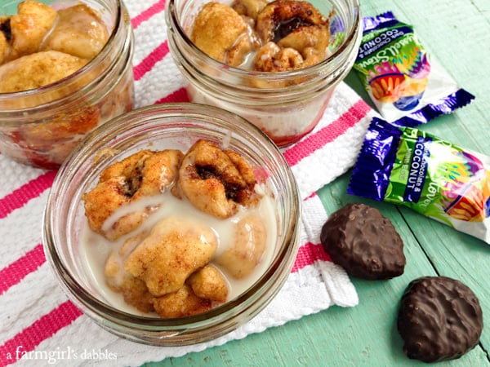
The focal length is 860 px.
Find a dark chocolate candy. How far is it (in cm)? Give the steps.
Pixel: (438, 319)
Edges: (431, 362), (445, 277)
Size in pixels = √((445 - 431)² + (362 - 277)²) = 86 px
Actual size ≈ 3.5 cm
Distance from the camera = focal length · actual size / size in pixels = 860 · 3.5 / 86 = 35.0 cm
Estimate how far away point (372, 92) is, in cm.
40.4
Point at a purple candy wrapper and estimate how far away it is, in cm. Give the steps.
Pixel: (404, 74)
Edges: (363, 18), (439, 115)
Size in pixels = √((439 - 363)² + (115 - 18)²) = 123 px
Actual size ≈ 5.8 cm
Distance from the camera = focal length · actual size / size in pixels = 860 · 5.8 / 123 = 40.6 cm
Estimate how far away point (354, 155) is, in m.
0.38
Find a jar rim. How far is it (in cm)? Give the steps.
Pixel: (140, 320)
Edges: (50, 196), (292, 257)
Size in pixels = √((292 - 50)² + (257 - 196)²) = 250 px
Actual size ≈ 8.5 cm
Distance from the camera = focal length · actual size / size in pixels = 860 · 8.5 / 250 = 29.2 cm
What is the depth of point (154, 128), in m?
0.34
